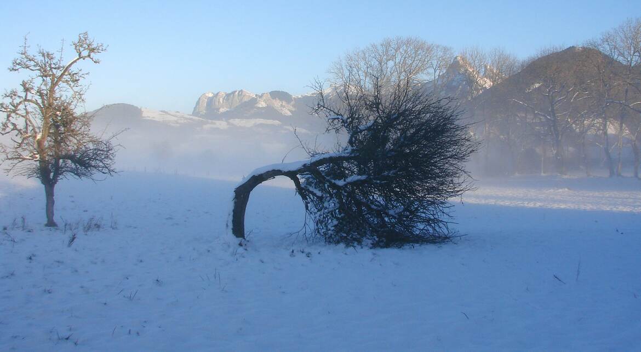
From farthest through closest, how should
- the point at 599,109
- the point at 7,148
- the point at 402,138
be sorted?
the point at 599,109 → the point at 7,148 → the point at 402,138

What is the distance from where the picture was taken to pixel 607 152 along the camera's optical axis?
117 feet

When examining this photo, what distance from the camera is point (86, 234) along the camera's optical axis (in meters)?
11.4

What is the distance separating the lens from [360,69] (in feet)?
121

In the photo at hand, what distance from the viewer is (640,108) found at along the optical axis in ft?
107

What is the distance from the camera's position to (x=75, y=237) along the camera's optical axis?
412 inches

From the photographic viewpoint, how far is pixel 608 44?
103 ft

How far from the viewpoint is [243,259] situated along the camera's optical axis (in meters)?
9.36

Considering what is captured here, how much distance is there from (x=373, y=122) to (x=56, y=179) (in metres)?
10.2

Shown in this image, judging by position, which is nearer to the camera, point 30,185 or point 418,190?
point 418,190

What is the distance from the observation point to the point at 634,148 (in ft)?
111

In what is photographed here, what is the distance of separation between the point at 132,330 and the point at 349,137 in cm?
767

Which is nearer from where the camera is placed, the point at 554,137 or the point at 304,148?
the point at 304,148

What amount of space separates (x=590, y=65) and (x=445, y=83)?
11.7m

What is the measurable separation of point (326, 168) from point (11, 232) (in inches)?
351

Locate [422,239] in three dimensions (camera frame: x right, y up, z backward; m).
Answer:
(2.95, -1.85, -11.52)

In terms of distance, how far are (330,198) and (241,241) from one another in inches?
109

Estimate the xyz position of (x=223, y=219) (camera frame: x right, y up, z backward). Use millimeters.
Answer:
(-3991, -1787, -16359)

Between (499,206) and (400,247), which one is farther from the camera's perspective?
(499,206)

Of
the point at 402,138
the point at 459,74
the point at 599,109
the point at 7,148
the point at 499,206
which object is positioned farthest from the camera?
the point at 459,74

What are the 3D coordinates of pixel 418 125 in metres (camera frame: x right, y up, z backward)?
(2.65, 1.37, -10.73)

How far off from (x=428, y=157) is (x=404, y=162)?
640 millimetres

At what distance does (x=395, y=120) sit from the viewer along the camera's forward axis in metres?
10.9
